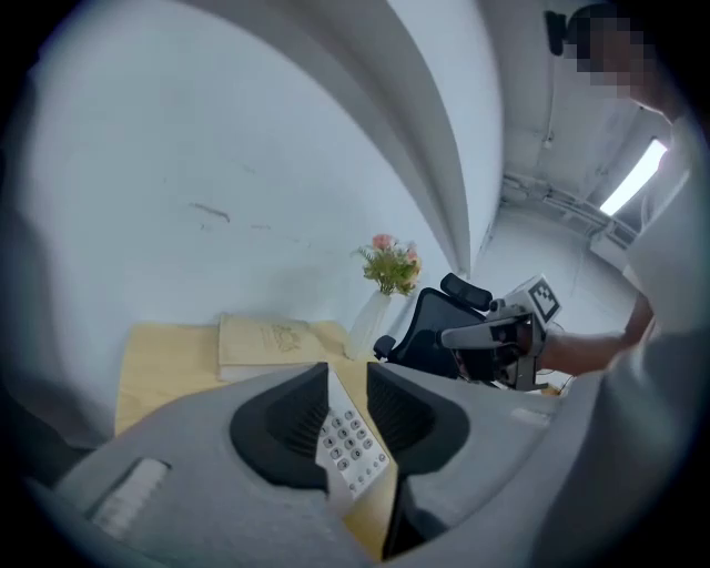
the surface at [484, 261] depth value (centimeters): 240.0
nearest pick (the surface at [430, 332], the surface at [280, 364]): surface at [280, 364]
the surface at [276, 288] distance from lens (centimeters): 41.3
lens-to-surface at [292, 175] distance (centimeters): 31.9
nearer to lens (the surface at [264, 137] / the surface at [371, 154]): surface at [264, 137]
Distance (the surface at [280, 364], the surface at [264, 137]) (centimeters): 44.1
